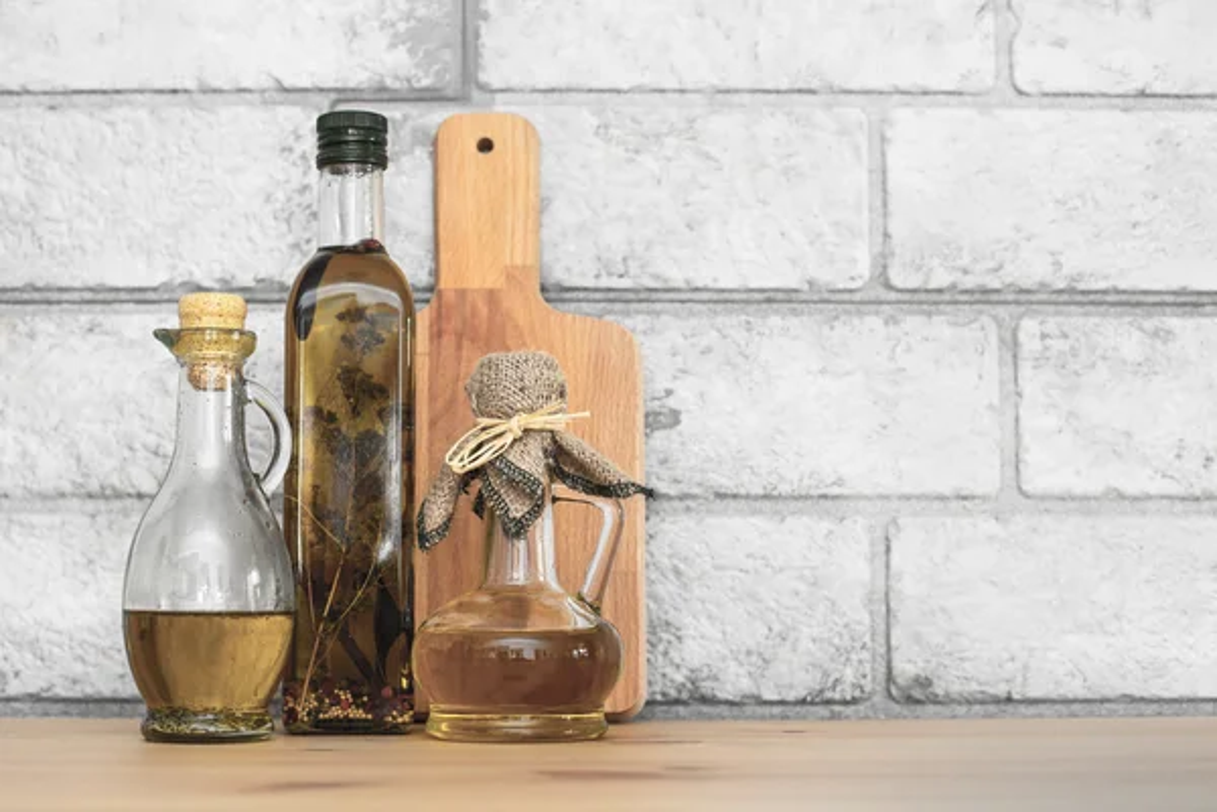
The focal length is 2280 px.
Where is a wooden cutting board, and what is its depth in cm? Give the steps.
Pixel: (520, 321)
Opposite edges: (463, 114), (617, 719)
Size in the image = sqrt((617 - 463)^2 + (719 - 114)^2) = 624 px
Physical size: about 29.7 cm
Depth = focal length * physical size / size in the image = 2280 * 29.7 / 624 = 108.5 cm
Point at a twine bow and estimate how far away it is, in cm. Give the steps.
Pixel: (504, 435)
Opposite edges: (445, 459), (591, 413)
Size in the image = sqrt((591 - 445)^2 + (459 - 413)^2) = 153 px
Physical size: about 6.6 cm
Depth = focal length * physical size / size in the image = 2280 * 6.6 / 153 = 98.4 cm
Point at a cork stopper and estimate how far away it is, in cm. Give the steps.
Pixel: (211, 337)
Opposite edges: (211, 293), (211, 390)
Size in the image = 390 - 293 = 97 px
Physical size: about 4.2 cm
Depth = focal length * physical size / size in the image = 2280 * 4.2 / 97 = 98.7 cm
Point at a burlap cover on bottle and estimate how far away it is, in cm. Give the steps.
Pixel: (524, 451)
Opposite edges: (428, 549), (564, 376)
Size in the image = sqrt((564 - 428)^2 + (549 - 376)^2) = 220 px
Physical size: about 9.4 cm
Depth = focal length * physical size / size in the image = 2280 * 9.4 / 220 = 97.4 cm
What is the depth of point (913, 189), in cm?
112.2
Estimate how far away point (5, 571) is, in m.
1.099
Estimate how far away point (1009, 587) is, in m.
1.105
